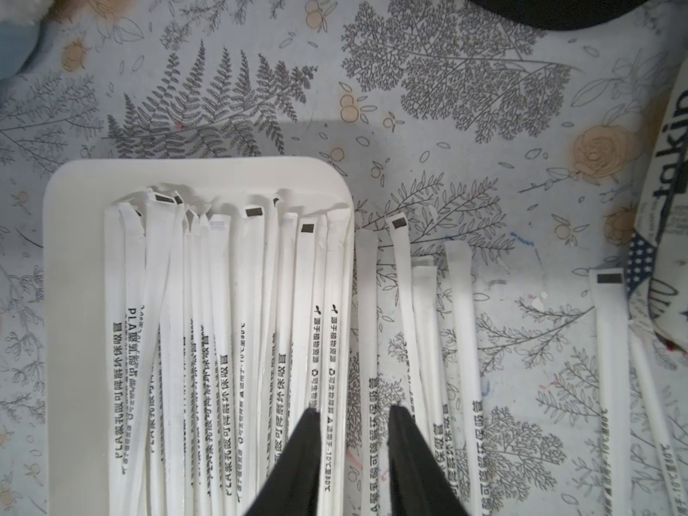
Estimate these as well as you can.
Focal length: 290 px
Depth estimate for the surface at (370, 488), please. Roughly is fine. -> 18 centimeters
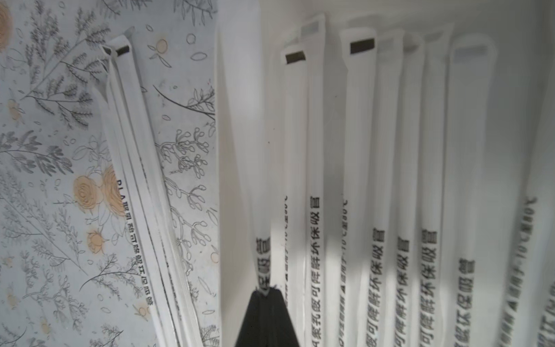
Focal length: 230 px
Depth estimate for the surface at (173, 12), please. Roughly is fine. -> 14 centimeters
